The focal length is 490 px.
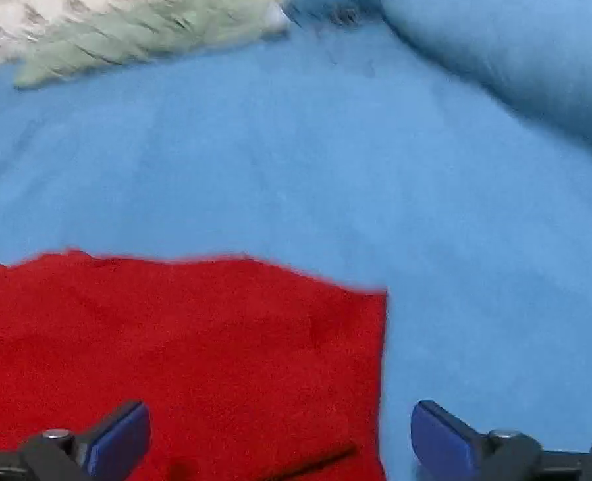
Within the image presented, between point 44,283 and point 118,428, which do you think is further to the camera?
point 44,283

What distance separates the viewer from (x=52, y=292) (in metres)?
0.24

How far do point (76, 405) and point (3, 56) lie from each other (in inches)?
57.31

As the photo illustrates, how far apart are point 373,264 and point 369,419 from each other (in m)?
0.09

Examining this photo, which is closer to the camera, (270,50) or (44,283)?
(44,283)

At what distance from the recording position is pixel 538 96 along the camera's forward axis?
37.3 centimetres

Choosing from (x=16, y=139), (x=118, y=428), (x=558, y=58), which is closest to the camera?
(x=118, y=428)

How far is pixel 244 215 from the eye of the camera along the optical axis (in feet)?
0.96

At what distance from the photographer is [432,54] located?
2.100 ft

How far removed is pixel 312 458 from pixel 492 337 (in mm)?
86

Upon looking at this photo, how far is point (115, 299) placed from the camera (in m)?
0.23

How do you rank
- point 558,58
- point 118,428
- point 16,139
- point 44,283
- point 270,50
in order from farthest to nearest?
point 270,50 → point 16,139 → point 558,58 → point 44,283 → point 118,428

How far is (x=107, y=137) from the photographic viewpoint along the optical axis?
0.50 m

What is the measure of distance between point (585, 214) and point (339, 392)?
18.5 centimetres

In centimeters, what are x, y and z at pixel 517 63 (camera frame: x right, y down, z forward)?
(20.0, -16.7, 39.8)

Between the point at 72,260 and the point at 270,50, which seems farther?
the point at 270,50

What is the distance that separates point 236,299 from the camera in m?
0.21

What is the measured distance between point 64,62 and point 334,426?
0.99 metres

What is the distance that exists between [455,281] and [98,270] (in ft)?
0.59

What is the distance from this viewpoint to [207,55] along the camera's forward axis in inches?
35.79

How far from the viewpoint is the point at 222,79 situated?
704mm

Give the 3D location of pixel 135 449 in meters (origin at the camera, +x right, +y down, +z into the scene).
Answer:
(-0.040, 0.051, 0.109)

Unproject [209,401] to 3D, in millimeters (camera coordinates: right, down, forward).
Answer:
(-31, 57, 167)
